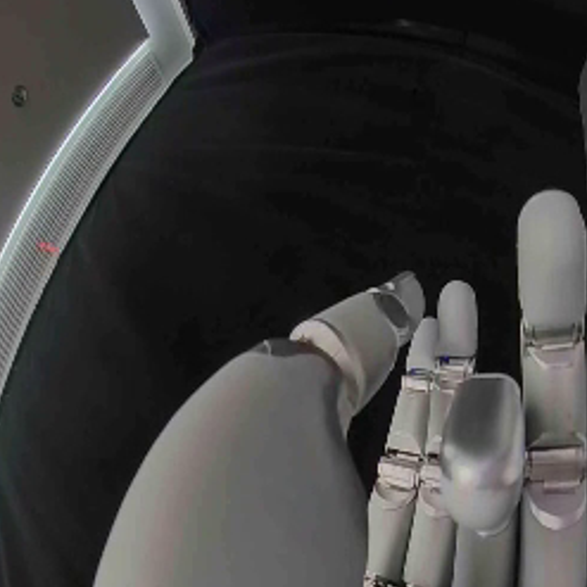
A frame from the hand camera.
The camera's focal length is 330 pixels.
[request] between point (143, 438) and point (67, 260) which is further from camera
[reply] point (67, 260)
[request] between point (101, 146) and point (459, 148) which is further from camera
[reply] point (101, 146)
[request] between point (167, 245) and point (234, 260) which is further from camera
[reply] point (167, 245)
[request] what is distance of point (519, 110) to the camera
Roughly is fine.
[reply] 68 centimeters
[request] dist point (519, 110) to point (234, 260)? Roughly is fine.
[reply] 78 centimeters
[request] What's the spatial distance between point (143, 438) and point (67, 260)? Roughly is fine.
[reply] 87 centimeters
